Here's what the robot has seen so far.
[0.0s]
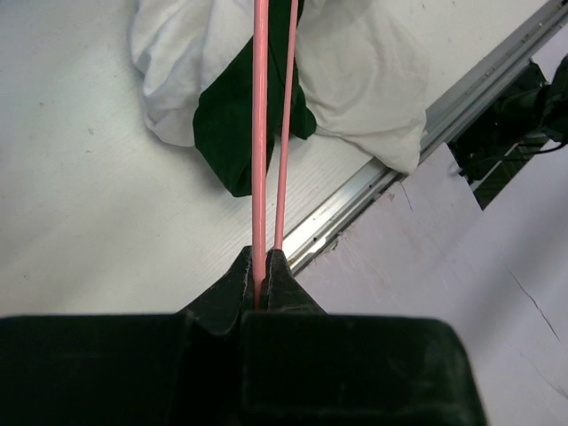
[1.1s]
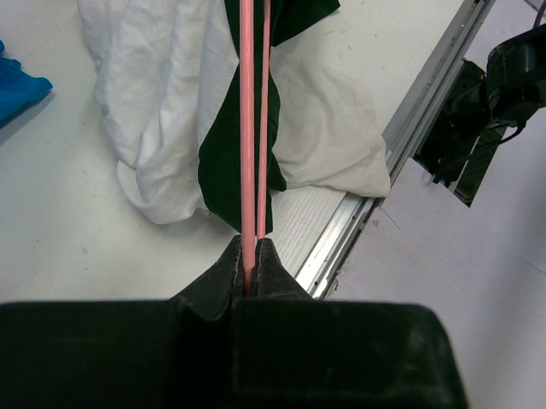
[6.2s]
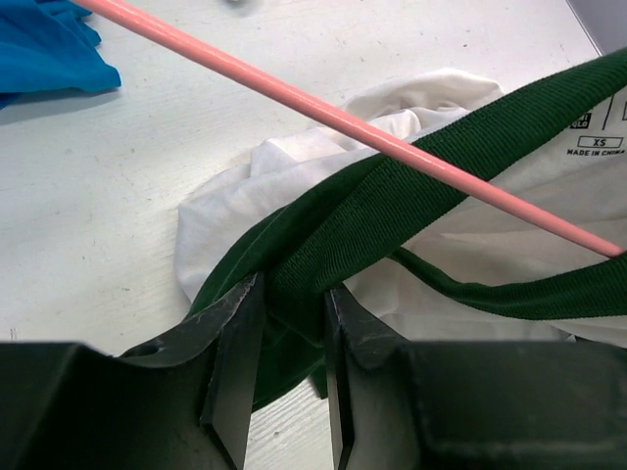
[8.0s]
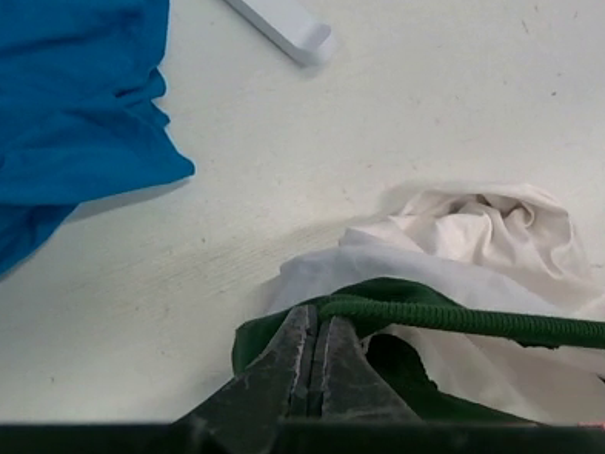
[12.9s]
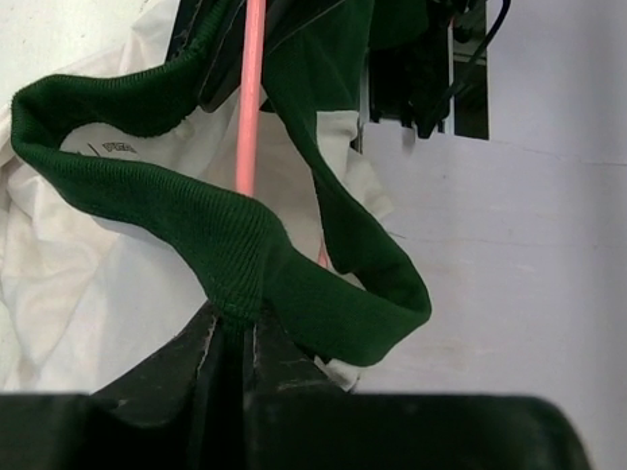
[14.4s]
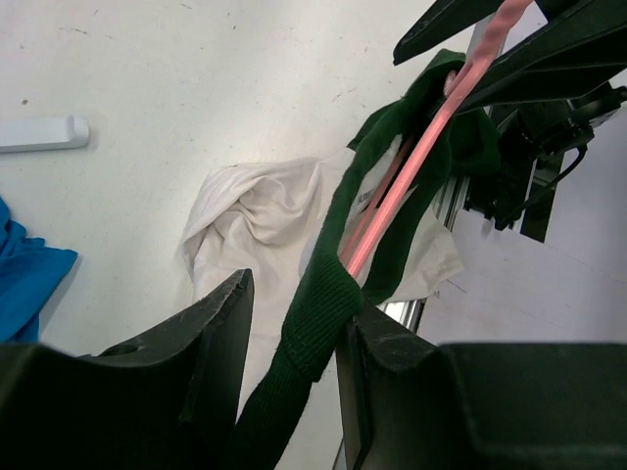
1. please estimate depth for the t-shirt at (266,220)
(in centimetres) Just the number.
44.9
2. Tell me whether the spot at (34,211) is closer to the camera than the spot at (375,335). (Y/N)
N
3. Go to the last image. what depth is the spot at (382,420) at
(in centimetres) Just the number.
6.1
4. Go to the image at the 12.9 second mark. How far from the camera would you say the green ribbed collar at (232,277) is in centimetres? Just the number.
12.1
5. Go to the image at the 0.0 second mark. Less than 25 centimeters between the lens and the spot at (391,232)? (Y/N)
N
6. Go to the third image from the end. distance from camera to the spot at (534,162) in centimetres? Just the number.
52.5
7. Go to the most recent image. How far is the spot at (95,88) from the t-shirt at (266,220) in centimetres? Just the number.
26.3
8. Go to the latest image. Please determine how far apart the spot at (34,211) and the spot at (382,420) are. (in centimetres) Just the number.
48.4
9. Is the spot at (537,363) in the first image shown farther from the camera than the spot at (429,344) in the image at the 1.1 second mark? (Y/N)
Y
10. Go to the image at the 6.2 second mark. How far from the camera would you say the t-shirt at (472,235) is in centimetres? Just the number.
15.2
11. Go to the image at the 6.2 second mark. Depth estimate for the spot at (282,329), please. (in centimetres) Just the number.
15.2
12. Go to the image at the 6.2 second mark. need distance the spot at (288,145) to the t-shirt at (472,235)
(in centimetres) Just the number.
14.5
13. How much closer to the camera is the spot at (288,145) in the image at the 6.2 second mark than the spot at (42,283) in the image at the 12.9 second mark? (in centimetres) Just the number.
8.8
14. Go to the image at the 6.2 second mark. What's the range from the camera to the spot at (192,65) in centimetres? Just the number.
30.5
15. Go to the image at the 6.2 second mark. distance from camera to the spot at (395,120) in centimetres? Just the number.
27.3
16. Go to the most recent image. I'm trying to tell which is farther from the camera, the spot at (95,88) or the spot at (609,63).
spot at (95,88)
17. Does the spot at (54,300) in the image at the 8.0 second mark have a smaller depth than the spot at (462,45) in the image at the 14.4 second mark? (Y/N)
Y
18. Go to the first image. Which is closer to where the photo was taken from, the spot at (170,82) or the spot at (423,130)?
spot at (170,82)
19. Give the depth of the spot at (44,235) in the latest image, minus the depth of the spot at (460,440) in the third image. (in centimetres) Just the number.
39.0
